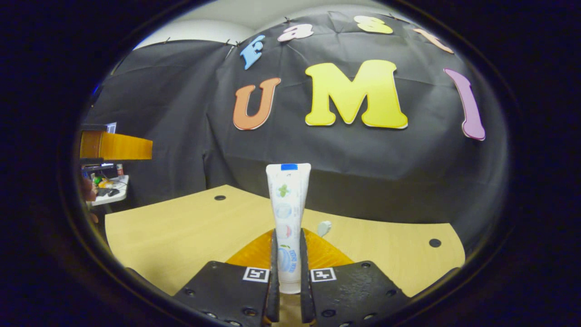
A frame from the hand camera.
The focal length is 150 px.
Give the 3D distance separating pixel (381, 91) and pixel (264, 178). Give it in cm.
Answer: Roughly 58.6 centimetres
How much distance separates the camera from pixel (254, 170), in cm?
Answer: Roughly 63.0 centimetres
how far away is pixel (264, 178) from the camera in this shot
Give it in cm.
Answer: Roughly 61.1 centimetres
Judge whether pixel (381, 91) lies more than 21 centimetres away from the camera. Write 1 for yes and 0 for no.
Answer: 1
